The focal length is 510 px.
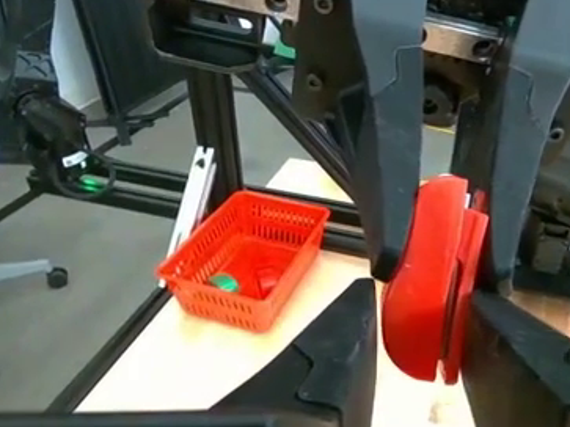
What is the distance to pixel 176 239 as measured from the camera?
0.561 meters

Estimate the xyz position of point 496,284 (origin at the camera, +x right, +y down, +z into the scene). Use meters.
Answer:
(0.041, 0.014, 0.093)

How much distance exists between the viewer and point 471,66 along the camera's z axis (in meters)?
0.149

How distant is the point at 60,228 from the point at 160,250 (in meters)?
0.456

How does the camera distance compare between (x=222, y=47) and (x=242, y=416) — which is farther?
(x=222, y=47)

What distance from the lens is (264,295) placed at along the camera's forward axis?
0.523m

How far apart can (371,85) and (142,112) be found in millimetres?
3119

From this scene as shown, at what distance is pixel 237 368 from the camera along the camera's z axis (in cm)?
46.1

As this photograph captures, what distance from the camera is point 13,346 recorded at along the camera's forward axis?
64.71 inches

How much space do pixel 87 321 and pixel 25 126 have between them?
45.92 inches

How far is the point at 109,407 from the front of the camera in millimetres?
439

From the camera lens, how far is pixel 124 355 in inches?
19.10

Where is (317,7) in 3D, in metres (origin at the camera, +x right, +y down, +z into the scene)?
(0.009, -0.053, 0.130)

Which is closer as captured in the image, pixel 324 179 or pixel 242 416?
pixel 242 416

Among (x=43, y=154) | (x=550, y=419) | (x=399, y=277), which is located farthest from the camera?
(x=43, y=154)

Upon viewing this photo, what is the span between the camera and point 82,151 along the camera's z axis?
71.0 cm

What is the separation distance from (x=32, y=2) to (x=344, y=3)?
2.160ft

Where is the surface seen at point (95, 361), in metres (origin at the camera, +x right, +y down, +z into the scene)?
(-0.164, 0.131, 0.483)

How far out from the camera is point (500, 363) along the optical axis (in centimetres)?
7.3

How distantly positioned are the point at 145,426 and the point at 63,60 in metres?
3.003

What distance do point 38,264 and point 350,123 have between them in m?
1.888

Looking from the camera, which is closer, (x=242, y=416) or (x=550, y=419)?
(x=242, y=416)

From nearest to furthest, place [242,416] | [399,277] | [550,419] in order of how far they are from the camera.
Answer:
[242,416] → [550,419] → [399,277]
